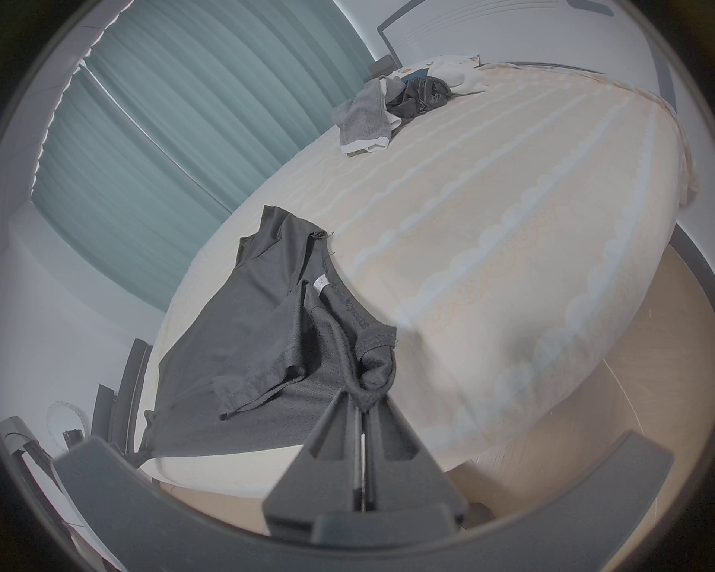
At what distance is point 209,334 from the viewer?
0.273 meters

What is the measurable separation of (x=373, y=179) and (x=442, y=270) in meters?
0.206

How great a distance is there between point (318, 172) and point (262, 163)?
4.096 ft

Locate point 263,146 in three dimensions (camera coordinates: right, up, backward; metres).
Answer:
(-0.719, 1.071, -1.189)

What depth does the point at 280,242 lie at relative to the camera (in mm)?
309

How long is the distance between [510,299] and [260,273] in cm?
30.7

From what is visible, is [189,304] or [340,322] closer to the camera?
[340,322]

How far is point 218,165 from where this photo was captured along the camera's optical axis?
1149mm

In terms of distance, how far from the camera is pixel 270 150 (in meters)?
1.226

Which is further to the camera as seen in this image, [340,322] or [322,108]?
[322,108]

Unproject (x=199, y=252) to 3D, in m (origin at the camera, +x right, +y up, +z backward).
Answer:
(-1.237, 0.261, -1.237)

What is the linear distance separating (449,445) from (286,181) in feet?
2.540

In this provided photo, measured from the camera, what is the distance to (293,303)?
174 millimetres

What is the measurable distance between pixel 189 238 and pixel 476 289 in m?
2.143

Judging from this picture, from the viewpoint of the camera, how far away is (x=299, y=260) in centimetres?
23.7

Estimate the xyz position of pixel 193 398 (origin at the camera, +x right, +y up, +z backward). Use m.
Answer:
(-0.236, -0.162, -0.201)

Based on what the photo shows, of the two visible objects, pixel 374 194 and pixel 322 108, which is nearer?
pixel 374 194

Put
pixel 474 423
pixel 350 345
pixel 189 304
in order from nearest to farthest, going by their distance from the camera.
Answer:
pixel 474 423 → pixel 350 345 → pixel 189 304

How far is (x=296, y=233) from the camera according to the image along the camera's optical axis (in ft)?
0.936

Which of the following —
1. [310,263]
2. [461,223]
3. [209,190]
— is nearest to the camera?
[461,223]

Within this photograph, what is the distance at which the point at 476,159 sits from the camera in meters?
0.176

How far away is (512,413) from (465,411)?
0.026 m

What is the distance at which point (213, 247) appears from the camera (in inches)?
32.67
